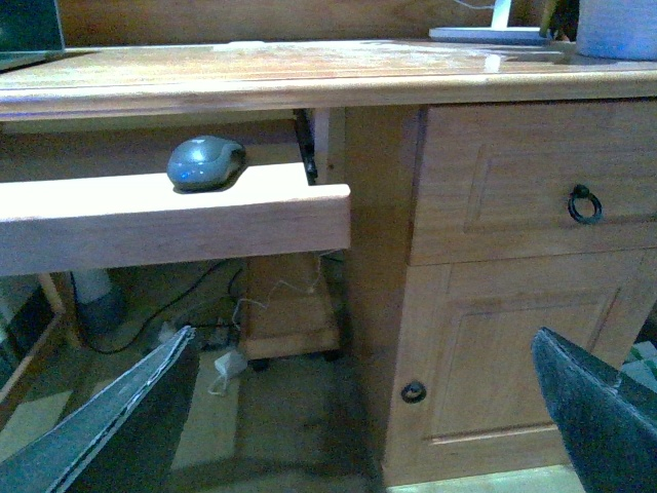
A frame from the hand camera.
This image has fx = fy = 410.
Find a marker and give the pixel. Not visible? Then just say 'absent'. absent
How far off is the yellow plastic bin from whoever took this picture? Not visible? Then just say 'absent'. absent
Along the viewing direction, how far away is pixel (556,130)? About 44.6 cm
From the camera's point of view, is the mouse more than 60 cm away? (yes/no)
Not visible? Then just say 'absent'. No
